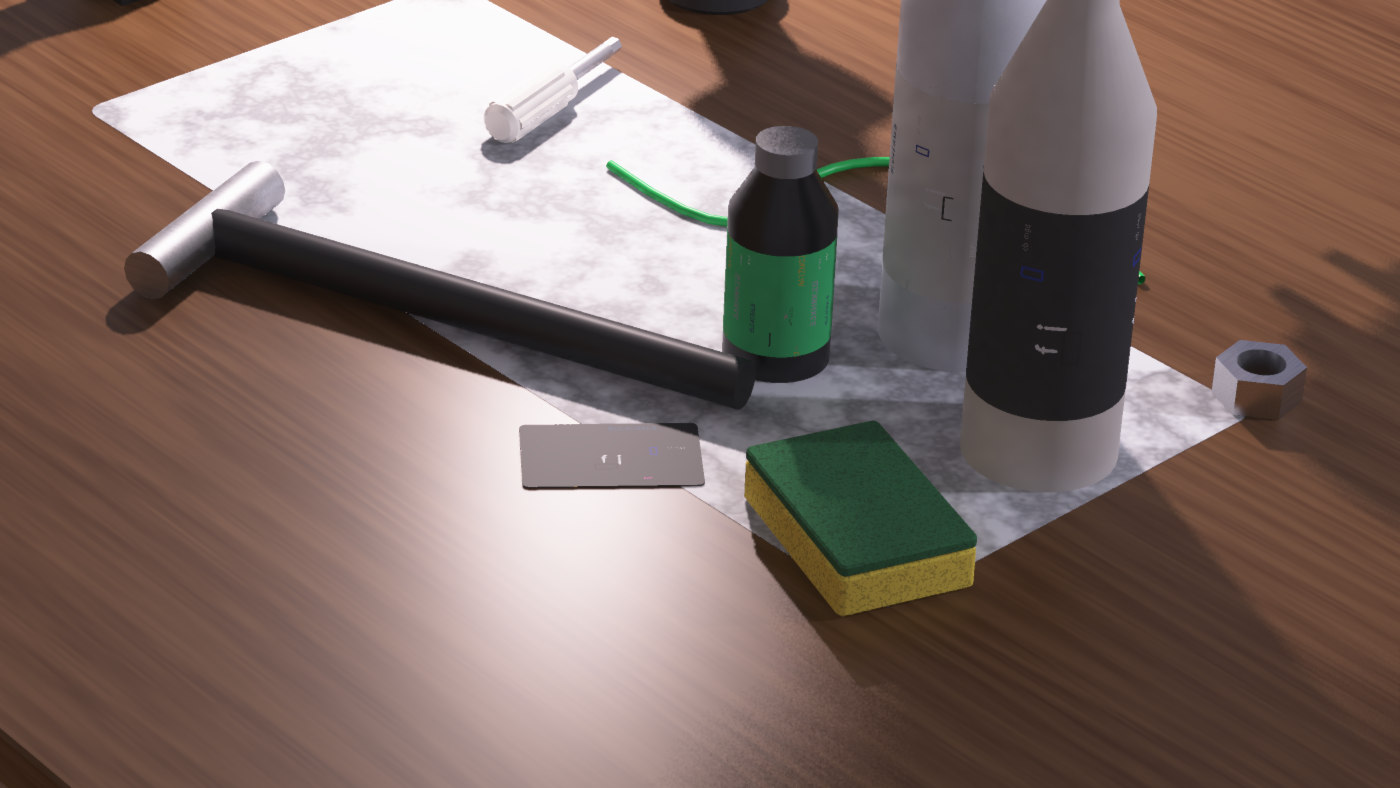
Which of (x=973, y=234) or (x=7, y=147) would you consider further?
(x=7, y=147)

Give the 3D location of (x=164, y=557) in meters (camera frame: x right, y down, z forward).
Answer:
(-0.242, 0.074, 1.629)

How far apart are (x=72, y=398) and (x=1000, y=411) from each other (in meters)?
0.45

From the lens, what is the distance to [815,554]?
1615 mm

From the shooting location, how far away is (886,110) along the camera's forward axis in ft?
6.63

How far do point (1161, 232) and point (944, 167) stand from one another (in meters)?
0.23

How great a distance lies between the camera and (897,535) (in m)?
1.61

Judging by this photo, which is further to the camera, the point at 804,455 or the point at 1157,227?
the point at 1157,227

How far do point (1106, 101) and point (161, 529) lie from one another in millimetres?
471

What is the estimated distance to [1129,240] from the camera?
5.380 ft

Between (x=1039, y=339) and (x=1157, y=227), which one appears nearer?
(x=1039, y=339)

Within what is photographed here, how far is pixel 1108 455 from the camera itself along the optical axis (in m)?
1.71

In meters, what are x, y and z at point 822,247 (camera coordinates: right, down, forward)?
(0.059, -0.071, 1.741)

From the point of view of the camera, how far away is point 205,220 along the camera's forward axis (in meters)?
1.84

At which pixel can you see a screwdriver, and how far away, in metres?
(541,95), 1.979 metres

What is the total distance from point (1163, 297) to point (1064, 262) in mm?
237

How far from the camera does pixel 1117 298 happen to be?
5.422ft

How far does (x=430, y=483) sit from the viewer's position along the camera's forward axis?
1687 mm

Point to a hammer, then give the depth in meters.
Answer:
[421, 291], 1.796 meters
